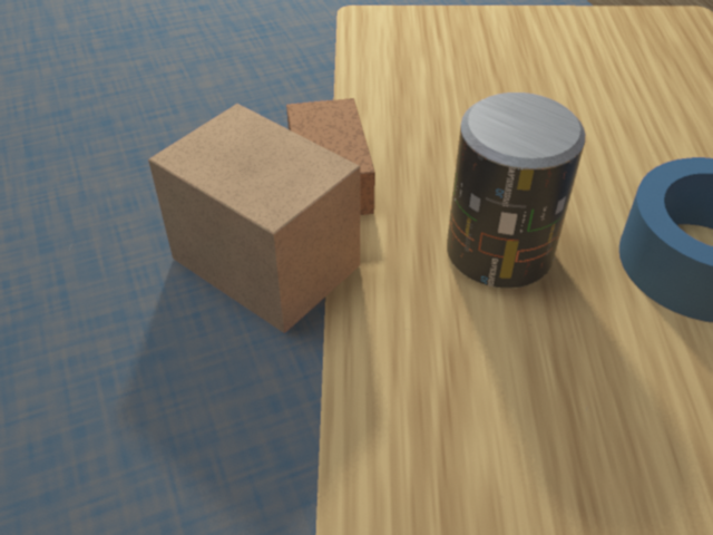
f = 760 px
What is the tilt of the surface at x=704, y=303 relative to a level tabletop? around 90°
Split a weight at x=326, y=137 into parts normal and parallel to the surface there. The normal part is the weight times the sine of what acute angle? around 90°
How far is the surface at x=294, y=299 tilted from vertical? around 0°
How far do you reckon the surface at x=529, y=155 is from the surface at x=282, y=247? around 15.0 cm
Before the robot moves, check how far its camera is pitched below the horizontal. around 46°
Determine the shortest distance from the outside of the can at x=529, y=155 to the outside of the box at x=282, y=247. around 6.1 cm
